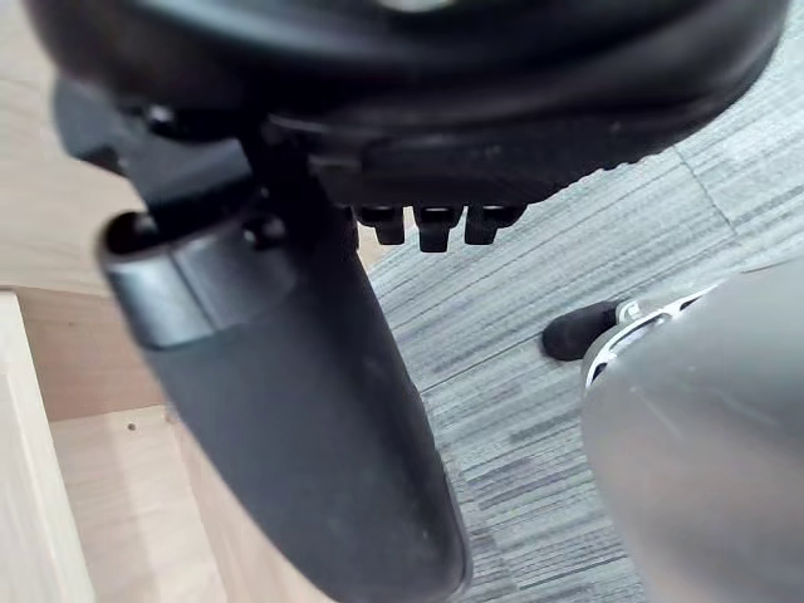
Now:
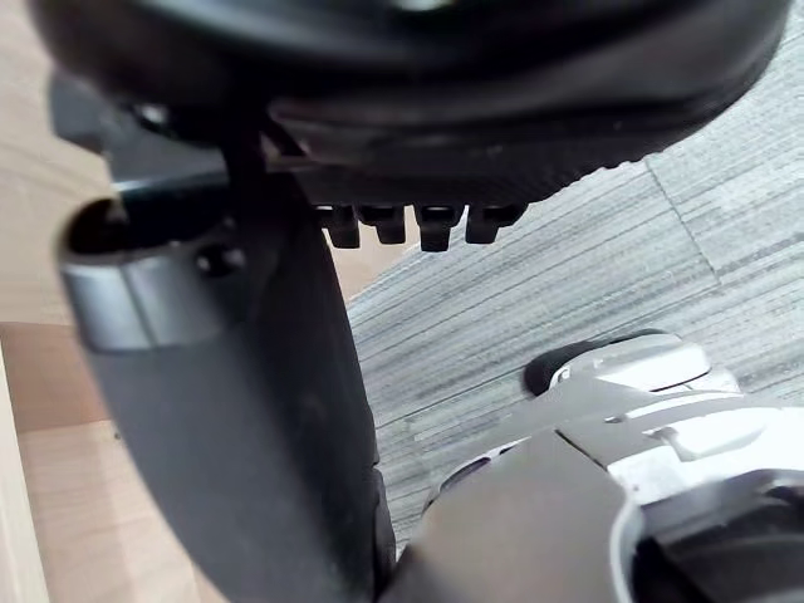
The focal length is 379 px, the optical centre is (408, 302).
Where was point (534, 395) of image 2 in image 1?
[555, 359]
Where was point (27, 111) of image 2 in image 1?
hidden
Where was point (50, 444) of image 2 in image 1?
[66, 435]
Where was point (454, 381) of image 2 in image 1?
[471, 352]
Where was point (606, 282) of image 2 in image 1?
[620, 241]
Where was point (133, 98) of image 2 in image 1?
on the gripper
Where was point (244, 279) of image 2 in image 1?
on the gripper
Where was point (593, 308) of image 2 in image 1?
[609, 268]
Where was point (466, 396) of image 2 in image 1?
[484, 366]
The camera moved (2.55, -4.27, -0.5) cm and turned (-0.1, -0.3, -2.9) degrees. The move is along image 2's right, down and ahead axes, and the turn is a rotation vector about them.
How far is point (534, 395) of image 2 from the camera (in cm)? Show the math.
In image 1: (555, 359)
Lens distortion: small
Corrected for the turn = (555, 359) rotated by (0.1, 0.3, 2.9) degrees = (554, 366)
Disparity in y = 366 − 395 = -29 px
Pixels from centre = 366 − 302 = 64 px
Depth = (focal length × move down − pixels from centre × move ahead) / disparity = (379 × (-4.27) − 64 × (-0.5)) / (-29) = (-1618.33 − (-32)) / (-29) = -1586.33 / (-29) = 54.7 cm
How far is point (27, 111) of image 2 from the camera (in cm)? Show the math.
In image 1: hidden, so can't triangulate
Estimated depth ≈ 19.2 cm
